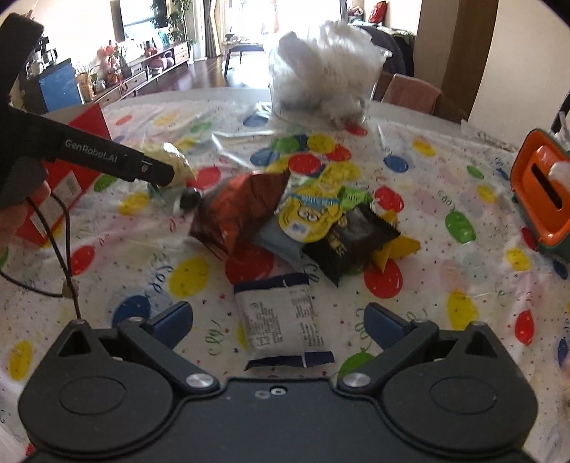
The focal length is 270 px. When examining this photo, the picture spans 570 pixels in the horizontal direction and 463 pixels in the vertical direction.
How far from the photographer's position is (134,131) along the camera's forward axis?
0.429m

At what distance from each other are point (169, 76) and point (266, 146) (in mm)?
3930

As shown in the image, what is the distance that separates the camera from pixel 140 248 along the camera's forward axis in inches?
9.90

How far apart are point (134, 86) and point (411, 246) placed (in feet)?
10.836

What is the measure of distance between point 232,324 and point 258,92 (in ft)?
1.723

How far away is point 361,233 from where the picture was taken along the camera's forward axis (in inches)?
8.78

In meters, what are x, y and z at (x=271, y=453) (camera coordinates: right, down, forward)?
(-0.001, 0.038, 0.037)

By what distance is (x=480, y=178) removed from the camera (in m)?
0.353

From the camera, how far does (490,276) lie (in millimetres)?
227

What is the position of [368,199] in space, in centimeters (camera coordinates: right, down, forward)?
(9.9, -4.9, 28.0)

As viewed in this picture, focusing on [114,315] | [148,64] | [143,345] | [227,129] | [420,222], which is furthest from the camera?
[148,64]

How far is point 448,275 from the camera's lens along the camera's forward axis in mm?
234

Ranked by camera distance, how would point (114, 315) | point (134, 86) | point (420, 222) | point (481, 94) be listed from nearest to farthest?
1. point (114, 315)
2. point (420, 222)
3. point (481, 94)
4. point (134, 86)

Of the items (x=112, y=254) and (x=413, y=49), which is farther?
(x=413, y=49)

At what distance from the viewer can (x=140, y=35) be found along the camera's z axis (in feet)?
7.854

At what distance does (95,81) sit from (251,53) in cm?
205.0

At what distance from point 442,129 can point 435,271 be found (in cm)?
41.8

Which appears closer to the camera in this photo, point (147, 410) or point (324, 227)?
point (147, 410)

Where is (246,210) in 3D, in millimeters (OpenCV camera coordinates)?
(-27, -28, 218)

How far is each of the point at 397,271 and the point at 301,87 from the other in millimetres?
340

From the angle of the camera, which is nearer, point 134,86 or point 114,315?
point 114,315

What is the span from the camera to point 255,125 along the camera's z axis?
41.8 cm

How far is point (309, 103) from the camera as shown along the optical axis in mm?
423
